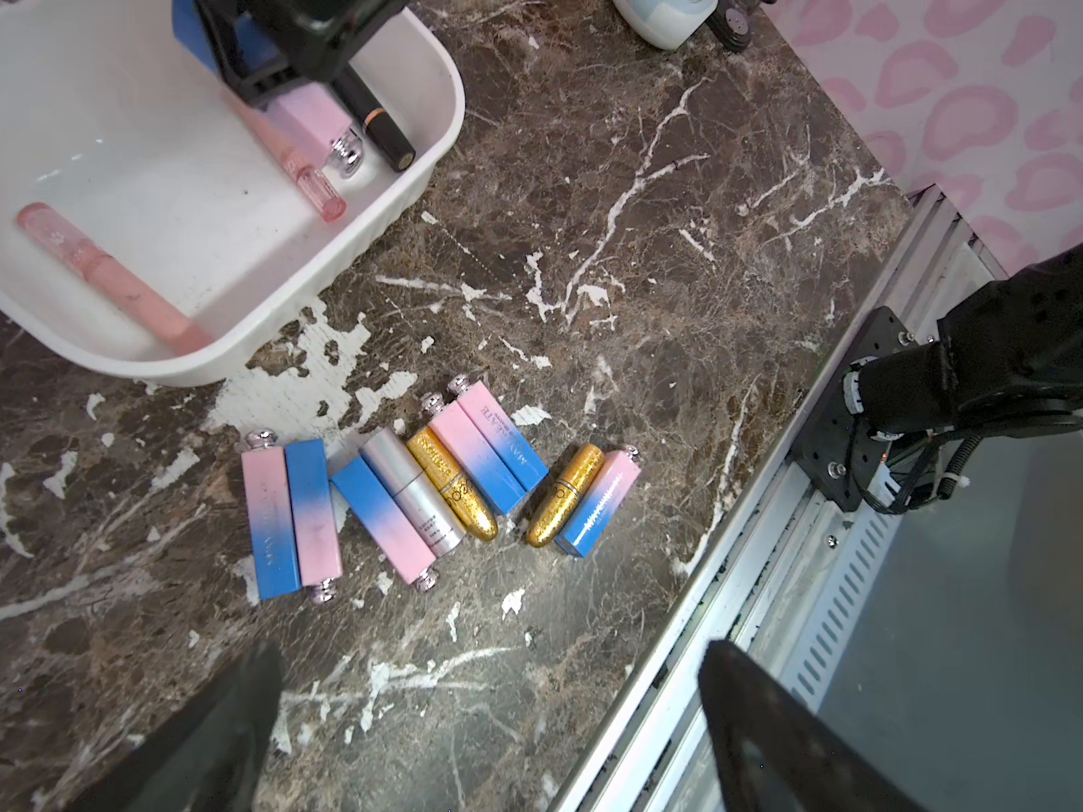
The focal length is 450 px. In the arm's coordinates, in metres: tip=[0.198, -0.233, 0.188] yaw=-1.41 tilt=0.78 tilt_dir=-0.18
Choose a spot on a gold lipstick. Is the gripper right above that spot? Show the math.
Gold lipstick: at (576, 478)
Spot straight below the gripper: (393, 579)
Error right in the image ≈ 0.111 m
Error up in the image ≈ 0.056 m
Image right, in the arm's axes = (cos(yaw), sin(yaw)) = (cos(-1.41), sin(-1.41)) = (0.160, -0.987)
Image up, in the arm's axes = (-sin(yaw), cos(yaw)) = (0.987, 0.160)
Move = error right × image right + error up × image up = 0.111 × (0.160, -0.987) + 0.056 × (0.987, 0.160) = (0.073, -0.101) m
New position = tip + move = (0.198, -0.233) + (0.073, -0.101) = (0.271, -0.334) m
Distance to move = √(0.073² + (-0.101)²) = 0.125 m
Lined up (within 0.02 m)? 0.125 ≥ 0.02, so no
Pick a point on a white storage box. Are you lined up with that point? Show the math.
White storage box: at (57, 103)
Spot straight below the gripper: (393, 579)
Error right in the image ≈ -0.183 m
Error up in the image ≈ 0.222 m
Image right, in the arm's axes = (cos(yaw), sin(yaw)) = (cos(-1.41), sin(-1.41)) = (0.160, -0.987)
Image up, in the arm's axes = (-sin(yaw), cos(yaw)) = (0.987, 0.160)
Move = error right × image right + error up × image up = -0.183 × (0.160, -0.987) + 0.222 × (0.987, 0.160) = (0.190, 0.216) m
New position = tip + move = (0.198, -0.233) + (0.190, 0.216) = (0.388, -0.017) m
Distance to move = √(0.190² + 0.216²) = 0.288 m
Lined up (within 0.02 m)? 0.288 ≥ 0.02, so no
